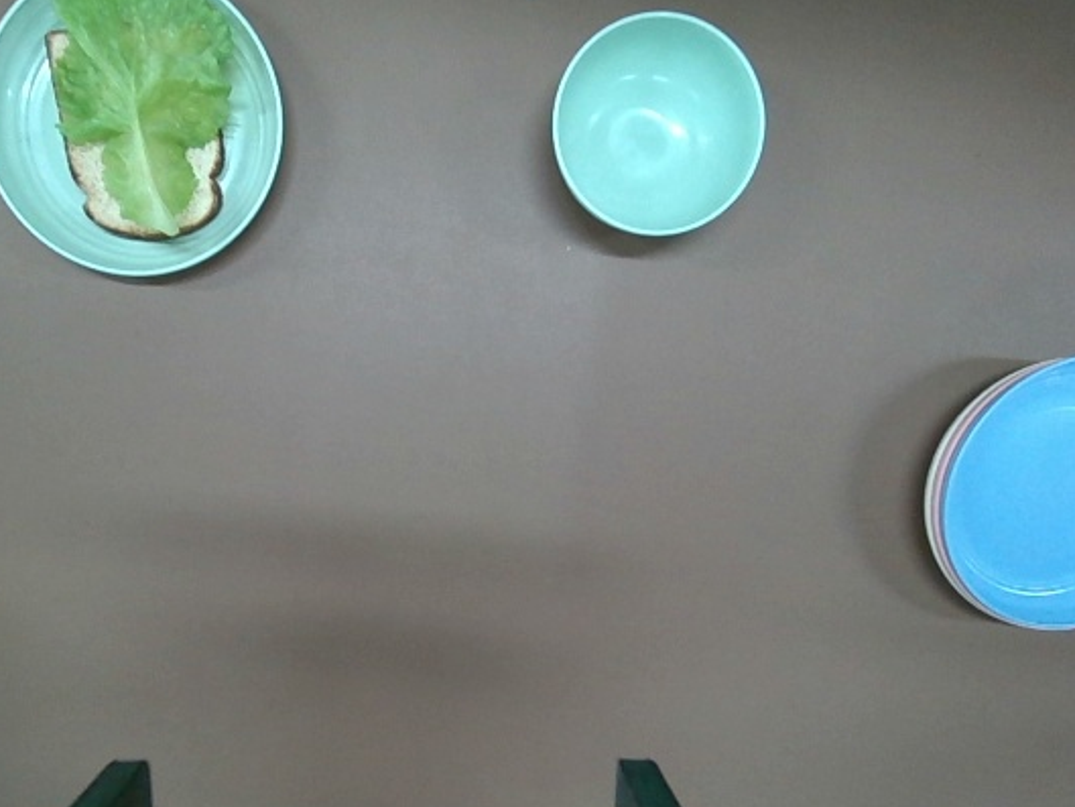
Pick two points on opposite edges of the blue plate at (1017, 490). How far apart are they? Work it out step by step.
Actual size ≈ 17.2 cm
Edge pixels: (1001, 379), (1001, 621)
Size in the image = 621 - 379 = 242 px
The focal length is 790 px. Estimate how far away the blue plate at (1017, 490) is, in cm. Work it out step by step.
Depth = focal length * actual size / size in the image = 790 * 17.2 / 242 = 56.1 cm
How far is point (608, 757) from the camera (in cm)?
59.6
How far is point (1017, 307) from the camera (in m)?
0.558
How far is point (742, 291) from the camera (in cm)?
55.4
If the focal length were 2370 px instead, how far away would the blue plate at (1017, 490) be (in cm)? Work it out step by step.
Depth = focal length * actual size / size in the image = 2370 * 17.2 / 242 = 168.4 cm
